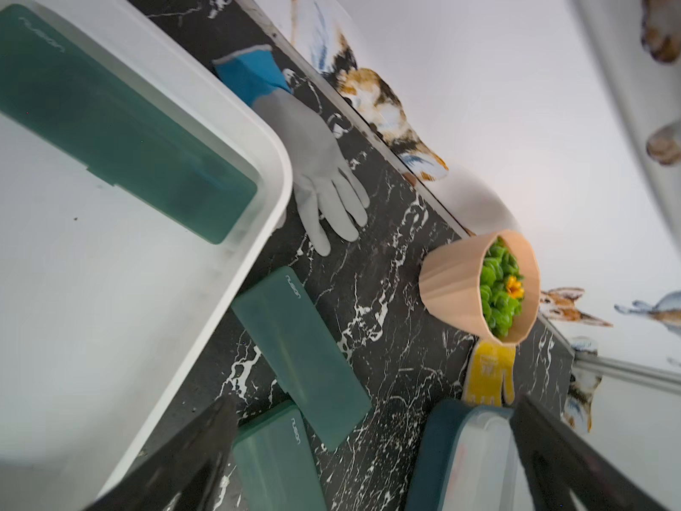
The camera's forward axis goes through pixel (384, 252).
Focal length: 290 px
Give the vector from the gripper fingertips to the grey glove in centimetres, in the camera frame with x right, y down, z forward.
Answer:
[-5.7, -11.6, 23.6]
